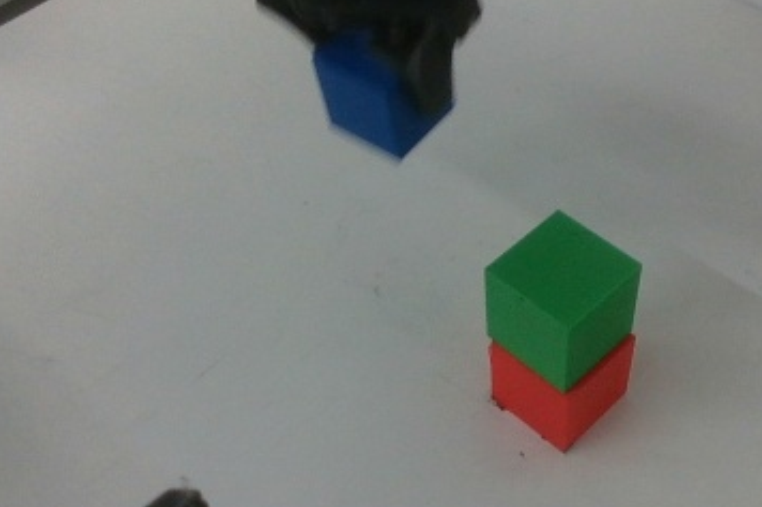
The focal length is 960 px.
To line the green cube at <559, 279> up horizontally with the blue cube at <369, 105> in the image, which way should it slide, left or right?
Left
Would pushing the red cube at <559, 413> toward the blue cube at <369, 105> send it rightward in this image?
No
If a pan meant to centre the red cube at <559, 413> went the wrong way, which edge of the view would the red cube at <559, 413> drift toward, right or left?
Right
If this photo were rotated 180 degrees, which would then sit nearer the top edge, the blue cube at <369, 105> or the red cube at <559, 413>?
The red cube
